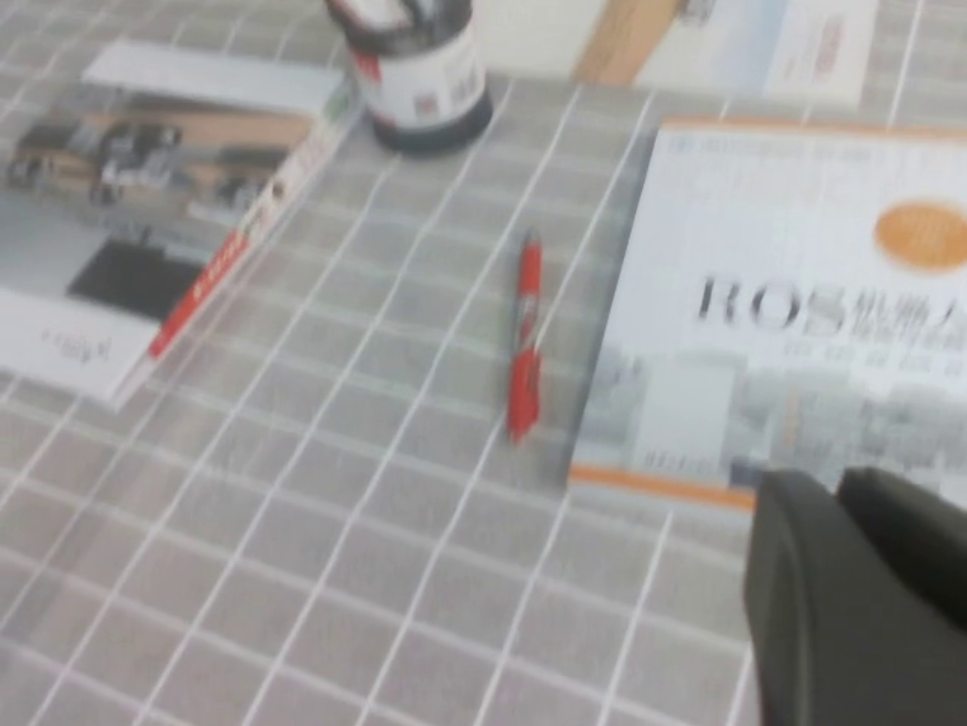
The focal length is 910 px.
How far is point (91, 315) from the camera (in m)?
0.53
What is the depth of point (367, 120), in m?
0.62
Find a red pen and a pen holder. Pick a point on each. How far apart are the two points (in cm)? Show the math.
Red pen: pixel (526, 341), depth ~ 48.9 cm
Pen holder: pixel (419, 74), depth ~ 54.3 cm
Gap in the image plane ~ 17.1 cm
Depth gap = 54.3 - 48.9 = 5.4 cm
Straight-line distance = sqrt(gap in the image plane**2 + depth gap**2) = sqrt(17.1**2 + 5.4**2) = 17.9 cm
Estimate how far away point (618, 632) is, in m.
0.40
